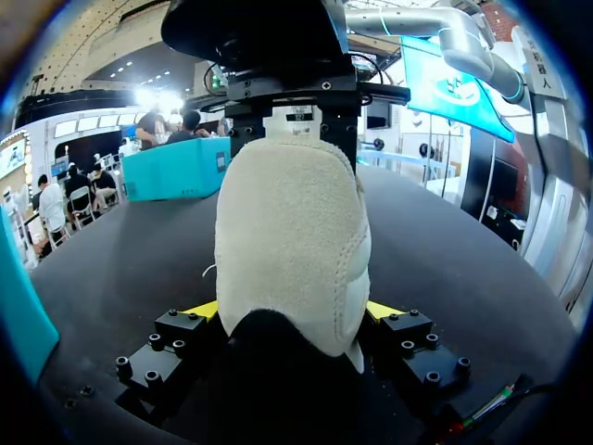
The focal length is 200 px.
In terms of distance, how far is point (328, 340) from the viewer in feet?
0.206

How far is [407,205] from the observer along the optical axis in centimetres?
38.2

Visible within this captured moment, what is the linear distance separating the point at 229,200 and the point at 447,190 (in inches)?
82.47

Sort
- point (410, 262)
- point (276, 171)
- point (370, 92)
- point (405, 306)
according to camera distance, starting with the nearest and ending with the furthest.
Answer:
point (276, 171), point (370, 92), point (405, 306), point (410, 262)

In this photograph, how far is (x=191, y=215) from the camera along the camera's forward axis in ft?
1.064

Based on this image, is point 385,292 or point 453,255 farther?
point 453,255

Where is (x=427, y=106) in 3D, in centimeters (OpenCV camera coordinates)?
(92.5, -84.2, 93.4)

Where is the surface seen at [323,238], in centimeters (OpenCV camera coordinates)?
(0.9, 0.4, 6.1)

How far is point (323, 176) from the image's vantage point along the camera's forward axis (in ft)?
0.197

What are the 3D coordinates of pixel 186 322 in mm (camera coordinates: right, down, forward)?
(-47, 42, 69)

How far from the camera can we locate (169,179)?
1.319 feet

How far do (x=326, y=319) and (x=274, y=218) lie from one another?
0.039m

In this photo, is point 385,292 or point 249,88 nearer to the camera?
point 249,88

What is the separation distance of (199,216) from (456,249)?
42.0cm

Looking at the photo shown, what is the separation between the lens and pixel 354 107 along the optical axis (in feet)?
0.300

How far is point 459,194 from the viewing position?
140.3cm

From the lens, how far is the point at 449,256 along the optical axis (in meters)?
0.201

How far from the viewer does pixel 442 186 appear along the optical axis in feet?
4.933

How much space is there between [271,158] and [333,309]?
5.5 cm

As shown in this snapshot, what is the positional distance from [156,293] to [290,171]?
17.7cm

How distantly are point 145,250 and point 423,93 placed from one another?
161.8 centimetres

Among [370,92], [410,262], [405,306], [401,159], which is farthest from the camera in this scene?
[401,159]

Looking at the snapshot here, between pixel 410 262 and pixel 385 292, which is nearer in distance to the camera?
pixel 385 292
